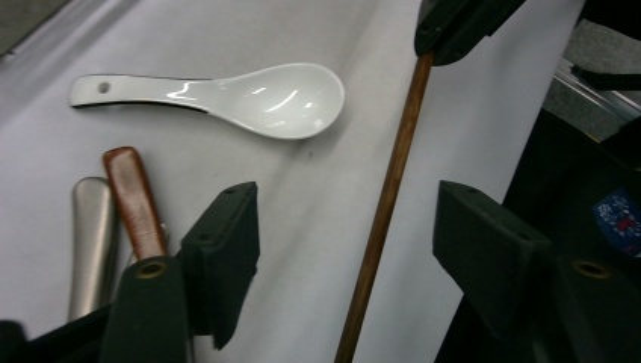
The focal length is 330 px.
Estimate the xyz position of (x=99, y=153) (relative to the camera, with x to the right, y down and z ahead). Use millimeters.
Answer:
(-108, -14, 159)

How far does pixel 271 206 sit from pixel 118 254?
0.073 m

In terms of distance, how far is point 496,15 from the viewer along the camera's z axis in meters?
0.116

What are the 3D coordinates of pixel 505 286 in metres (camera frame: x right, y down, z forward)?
(0.041, 0.023, 0.072)

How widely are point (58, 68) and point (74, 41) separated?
0.017 metres

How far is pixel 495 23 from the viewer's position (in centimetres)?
11.8

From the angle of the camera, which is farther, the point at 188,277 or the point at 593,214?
the point at 593,214

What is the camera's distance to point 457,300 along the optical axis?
0.173 m

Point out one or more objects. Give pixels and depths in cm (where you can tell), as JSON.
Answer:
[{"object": "chopstick", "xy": [384, 204]}, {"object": "metal handle", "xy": [89, 233], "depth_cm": 14.4}, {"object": "brown spoon handle", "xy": [132, 197], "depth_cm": 14.7}, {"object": "white ceramic spoon", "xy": [248, 94], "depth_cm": 16.8}]

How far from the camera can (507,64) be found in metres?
0.220

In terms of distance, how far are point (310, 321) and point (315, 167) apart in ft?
0.255

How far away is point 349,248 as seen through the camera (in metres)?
0.170

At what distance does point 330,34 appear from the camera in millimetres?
200

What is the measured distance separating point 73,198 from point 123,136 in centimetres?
3.6

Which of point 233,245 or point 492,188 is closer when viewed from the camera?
point 233,245

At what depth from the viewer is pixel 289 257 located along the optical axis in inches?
6.42

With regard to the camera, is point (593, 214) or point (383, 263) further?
point (593, 214)

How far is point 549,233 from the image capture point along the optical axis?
0.229m
